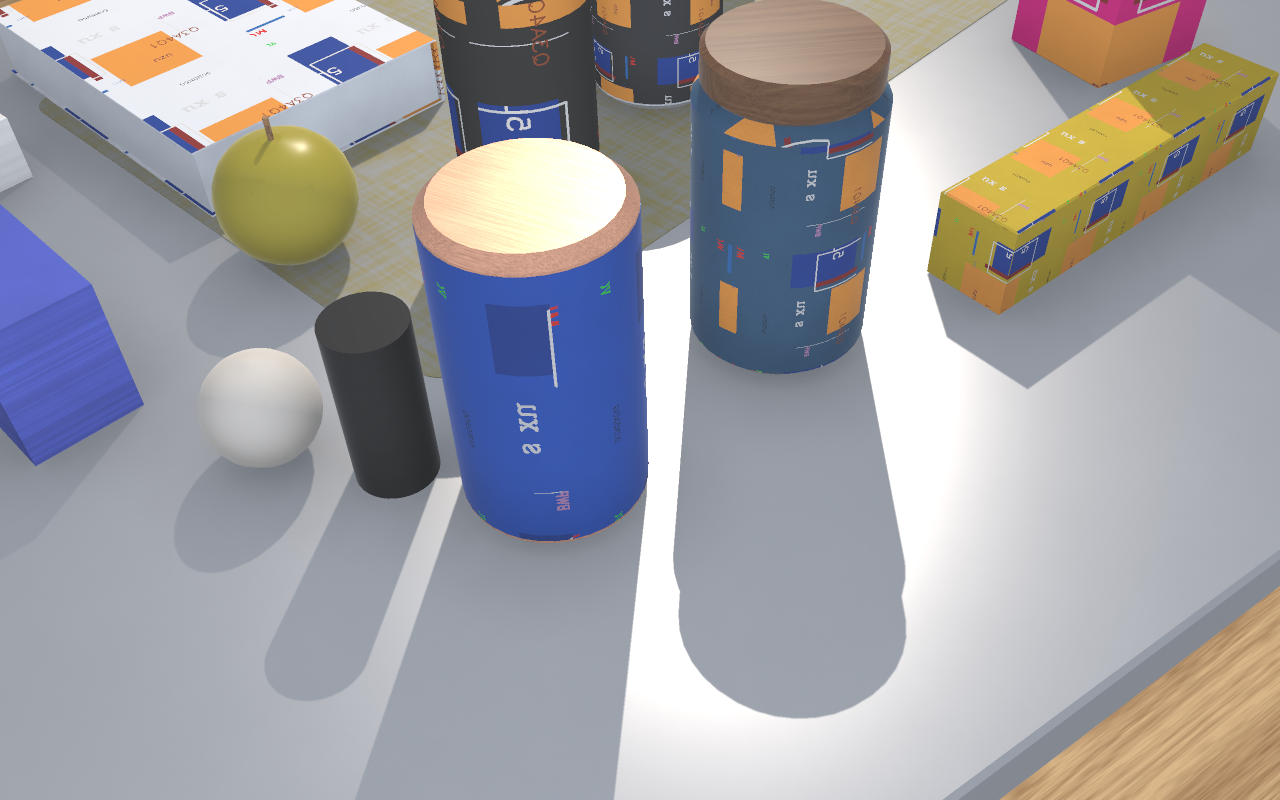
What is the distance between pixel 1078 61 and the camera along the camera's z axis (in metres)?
0.62

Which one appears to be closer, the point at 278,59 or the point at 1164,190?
the point at 1164,190

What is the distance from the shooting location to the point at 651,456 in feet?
1.44

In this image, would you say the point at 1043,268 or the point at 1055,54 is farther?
the point at 1055,54

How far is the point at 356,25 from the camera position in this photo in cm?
61.0

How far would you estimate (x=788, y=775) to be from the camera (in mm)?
346

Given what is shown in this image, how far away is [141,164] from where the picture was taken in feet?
1.91

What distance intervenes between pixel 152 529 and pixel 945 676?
27.0 centimetres

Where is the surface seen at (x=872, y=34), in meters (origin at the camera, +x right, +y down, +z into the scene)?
(0.077, -0.122, 0.401)

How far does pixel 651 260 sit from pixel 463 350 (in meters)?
0.18

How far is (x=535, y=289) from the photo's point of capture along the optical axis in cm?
32.9

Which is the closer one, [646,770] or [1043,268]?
[646,770]

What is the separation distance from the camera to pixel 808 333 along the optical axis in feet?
1.46

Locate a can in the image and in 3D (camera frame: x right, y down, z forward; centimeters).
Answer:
(539, 333), at (-2.8, -1.9, 34.0)

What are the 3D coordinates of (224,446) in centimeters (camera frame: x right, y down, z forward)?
(-14.3, 1.6, 41.5)

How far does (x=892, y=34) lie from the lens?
0.66 metres

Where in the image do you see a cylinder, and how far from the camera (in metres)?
(379, 392), 0.391 metres

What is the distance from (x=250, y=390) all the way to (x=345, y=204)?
12.2 centimetres

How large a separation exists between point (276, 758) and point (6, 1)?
2.92 metres
